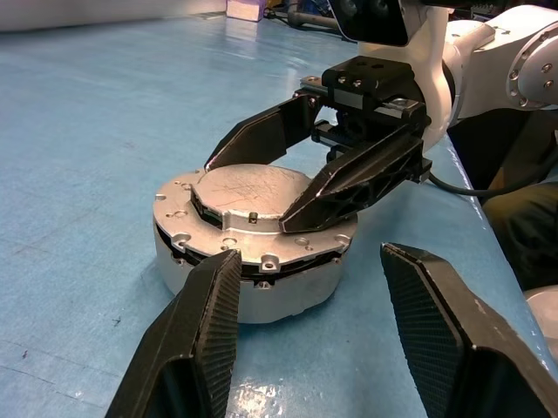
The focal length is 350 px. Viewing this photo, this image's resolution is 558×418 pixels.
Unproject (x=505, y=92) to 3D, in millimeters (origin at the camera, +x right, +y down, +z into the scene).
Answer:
(148, -78, 222)

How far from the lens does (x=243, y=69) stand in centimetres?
50.7

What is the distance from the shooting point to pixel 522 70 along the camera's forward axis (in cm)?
21.4

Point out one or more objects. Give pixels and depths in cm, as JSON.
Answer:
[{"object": "round silver motor housing", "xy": [248, 292], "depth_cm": 12.6}]

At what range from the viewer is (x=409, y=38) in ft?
0.482

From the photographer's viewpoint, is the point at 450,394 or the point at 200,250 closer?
the point at 450,394

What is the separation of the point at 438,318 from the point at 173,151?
241 mm

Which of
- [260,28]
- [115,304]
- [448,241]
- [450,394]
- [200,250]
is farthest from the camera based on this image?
[260,28]

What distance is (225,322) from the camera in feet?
0.269

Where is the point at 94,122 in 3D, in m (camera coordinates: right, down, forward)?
(-0.158, -0.077, 0.294)

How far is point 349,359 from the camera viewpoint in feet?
0.463

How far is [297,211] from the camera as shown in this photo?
12.5 centimetres

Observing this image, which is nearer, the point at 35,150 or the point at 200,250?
the point at 200,250

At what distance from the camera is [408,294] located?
0.087m

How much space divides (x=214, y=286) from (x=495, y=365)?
0.190 ft

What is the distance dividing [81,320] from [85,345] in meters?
0.013

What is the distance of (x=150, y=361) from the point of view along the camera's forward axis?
62 millimetres

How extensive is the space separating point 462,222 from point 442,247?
0.143ft
